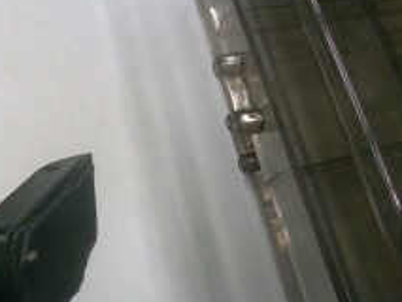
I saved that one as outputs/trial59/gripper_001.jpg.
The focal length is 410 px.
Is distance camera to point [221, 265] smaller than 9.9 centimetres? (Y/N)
N

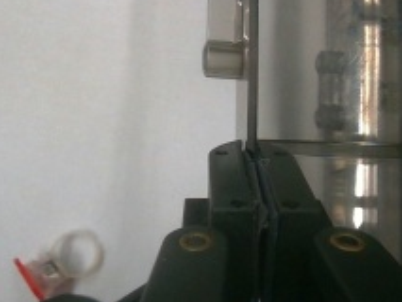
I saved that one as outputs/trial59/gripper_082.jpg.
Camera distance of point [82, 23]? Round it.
20 centimetres

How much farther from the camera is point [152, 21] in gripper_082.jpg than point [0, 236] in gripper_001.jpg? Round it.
14 centimetres

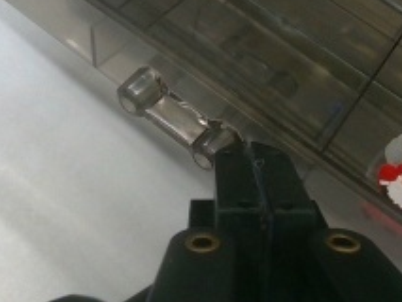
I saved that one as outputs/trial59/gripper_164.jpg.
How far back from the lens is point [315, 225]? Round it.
7 centimetres

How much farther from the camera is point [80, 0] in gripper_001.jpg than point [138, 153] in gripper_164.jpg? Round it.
7 centimetres

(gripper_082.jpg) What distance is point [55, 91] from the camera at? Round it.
20 centimetres

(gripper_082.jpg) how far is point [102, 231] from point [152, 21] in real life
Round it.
10 centimetres

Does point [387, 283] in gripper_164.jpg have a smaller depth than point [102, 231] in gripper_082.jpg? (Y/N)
Y

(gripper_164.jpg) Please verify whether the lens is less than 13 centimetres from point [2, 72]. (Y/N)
N

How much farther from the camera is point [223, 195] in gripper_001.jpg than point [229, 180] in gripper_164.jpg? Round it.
15 centimetres

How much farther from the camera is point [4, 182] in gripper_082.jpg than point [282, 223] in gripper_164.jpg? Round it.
12 centimetres

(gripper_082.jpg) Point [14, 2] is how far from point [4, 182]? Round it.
9 centimetres

